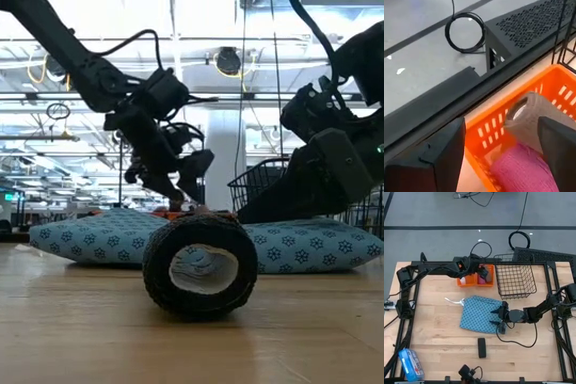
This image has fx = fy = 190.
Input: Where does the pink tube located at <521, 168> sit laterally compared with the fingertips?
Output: That's 1.6 cm right.
